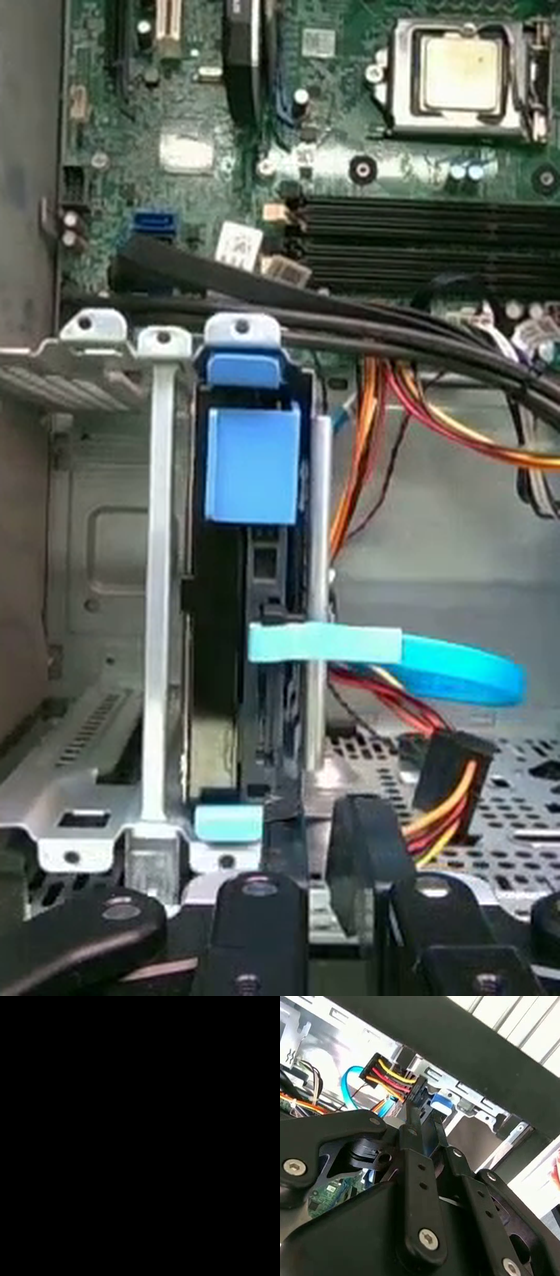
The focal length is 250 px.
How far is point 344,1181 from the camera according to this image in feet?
1.277

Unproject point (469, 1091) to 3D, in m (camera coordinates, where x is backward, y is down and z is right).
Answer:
(-0.171, -0.031, 0.034)

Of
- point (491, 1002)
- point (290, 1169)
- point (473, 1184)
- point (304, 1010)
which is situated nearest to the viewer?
point (290, 1169)

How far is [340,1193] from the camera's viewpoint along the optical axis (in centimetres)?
39.7

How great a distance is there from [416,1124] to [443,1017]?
0.067 m

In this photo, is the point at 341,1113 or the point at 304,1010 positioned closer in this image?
the point at 341,1113

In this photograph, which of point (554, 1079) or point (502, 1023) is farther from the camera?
point (502, 1023)

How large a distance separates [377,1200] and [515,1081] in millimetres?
129

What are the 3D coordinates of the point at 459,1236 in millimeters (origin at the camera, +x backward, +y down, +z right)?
(-80, 32, 13)

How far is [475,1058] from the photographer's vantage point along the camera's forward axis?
157mm

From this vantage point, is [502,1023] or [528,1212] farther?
[502,1023]

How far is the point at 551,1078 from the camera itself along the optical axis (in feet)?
0.540

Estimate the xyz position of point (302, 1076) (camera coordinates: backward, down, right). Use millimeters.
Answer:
(-318, -80, -159)

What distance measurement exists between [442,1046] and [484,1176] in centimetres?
8.4

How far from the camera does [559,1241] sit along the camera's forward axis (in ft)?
0.313

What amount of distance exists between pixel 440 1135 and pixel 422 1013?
72 millimetres

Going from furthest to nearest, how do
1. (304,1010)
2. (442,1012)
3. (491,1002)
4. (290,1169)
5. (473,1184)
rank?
1. (491,1002)
2. (304,1010)
3. (442,1012)
4. (473,1184)
5. (290,1169)

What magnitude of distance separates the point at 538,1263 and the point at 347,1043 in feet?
1.001

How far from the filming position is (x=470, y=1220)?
0.084m

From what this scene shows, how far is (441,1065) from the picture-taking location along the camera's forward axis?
0.158 meters

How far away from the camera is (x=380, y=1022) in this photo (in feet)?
0.473

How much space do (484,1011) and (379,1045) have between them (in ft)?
0.651

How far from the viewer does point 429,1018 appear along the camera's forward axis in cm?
14.4
